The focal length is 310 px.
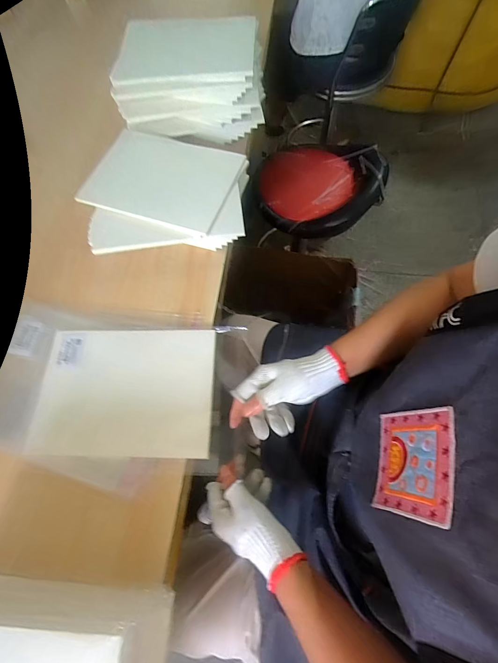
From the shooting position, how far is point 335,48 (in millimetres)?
917

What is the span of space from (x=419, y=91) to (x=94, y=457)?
219.2cm

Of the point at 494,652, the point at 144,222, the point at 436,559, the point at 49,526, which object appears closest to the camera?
the point at 494,652

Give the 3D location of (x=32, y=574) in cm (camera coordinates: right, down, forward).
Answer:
(-25.7, 28.9, 37.4)

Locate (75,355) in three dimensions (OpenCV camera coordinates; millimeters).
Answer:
(-266, 37, 482)

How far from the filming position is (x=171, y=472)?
1.384 ft

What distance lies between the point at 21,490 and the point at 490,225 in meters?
1.999

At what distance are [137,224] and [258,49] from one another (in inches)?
17.40

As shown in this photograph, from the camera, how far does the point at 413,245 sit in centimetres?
150.3

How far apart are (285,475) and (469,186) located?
179.4cm

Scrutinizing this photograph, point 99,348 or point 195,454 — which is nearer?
point 195,454

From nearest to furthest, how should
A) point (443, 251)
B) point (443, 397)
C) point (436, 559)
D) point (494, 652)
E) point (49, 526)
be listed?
point (494, 652) → point (436, 559) → point (443, 397) → point (49, 526) → point (443, 251)

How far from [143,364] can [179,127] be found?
0.469 metres

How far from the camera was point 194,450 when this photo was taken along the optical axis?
43.6cm

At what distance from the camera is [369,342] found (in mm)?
392

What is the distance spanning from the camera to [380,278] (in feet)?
4.778

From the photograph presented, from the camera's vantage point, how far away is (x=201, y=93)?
553mm

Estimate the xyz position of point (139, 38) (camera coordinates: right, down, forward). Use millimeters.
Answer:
(-222, -597, 639)

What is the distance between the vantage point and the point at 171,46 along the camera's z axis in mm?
651

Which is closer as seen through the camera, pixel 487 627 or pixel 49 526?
pixel 487 627

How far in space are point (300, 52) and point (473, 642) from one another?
1215 mm

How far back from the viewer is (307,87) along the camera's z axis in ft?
3.397
